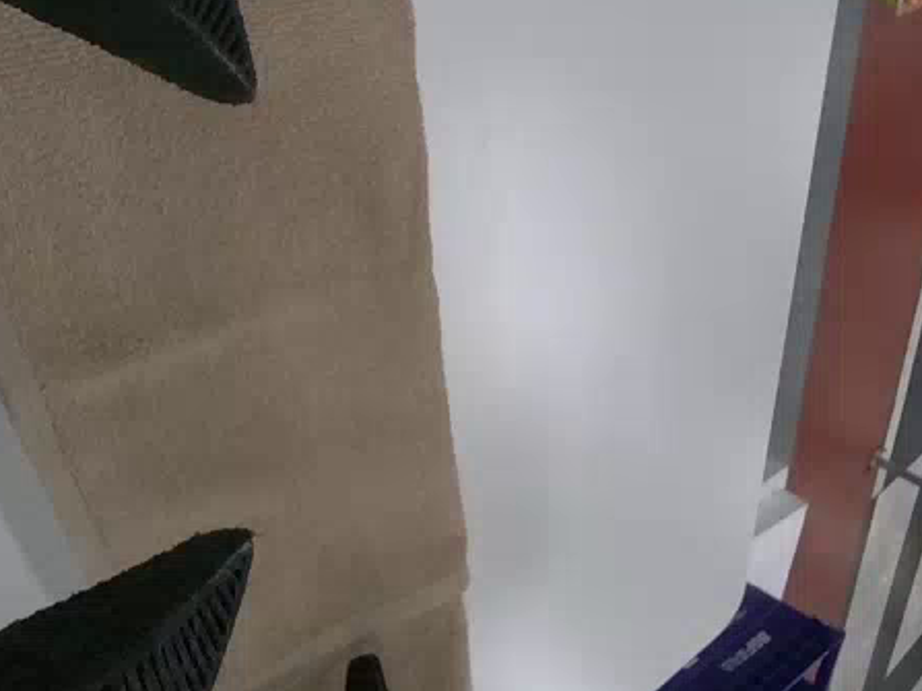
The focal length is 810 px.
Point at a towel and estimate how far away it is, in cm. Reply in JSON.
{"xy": [273, 302], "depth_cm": 33.4}
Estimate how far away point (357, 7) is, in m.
0.314
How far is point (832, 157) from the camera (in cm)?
231.9
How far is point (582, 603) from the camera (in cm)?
61.9
